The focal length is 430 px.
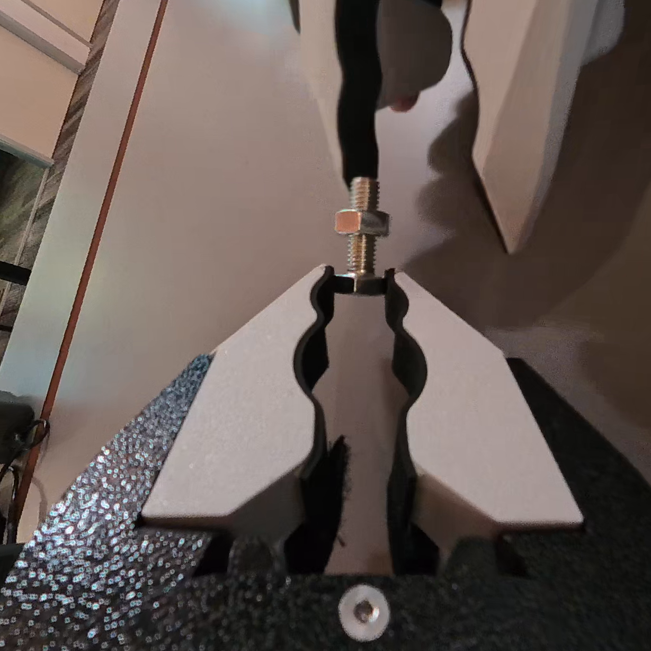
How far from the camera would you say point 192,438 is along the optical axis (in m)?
0.078

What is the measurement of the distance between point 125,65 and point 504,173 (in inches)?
21.65

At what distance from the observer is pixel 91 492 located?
0.071 m

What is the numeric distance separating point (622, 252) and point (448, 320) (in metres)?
0.055

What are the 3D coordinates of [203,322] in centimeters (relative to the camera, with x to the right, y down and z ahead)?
(-6.6, -0.2, 24.4)

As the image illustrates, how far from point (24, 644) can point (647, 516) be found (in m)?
0.084

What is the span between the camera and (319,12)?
0.414 feet

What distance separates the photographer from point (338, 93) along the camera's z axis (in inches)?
5.11

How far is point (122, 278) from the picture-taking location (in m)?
0.334

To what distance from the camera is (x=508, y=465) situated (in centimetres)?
6.9

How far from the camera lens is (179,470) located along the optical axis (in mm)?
73

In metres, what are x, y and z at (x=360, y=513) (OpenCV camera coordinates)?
(0.013, 0.064, 0.146)

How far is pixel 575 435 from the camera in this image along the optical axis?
7.4 cm

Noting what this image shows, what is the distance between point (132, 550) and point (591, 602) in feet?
0.202

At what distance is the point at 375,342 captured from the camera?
161mm

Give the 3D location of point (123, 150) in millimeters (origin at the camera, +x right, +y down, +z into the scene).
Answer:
(-189, -168, 420)
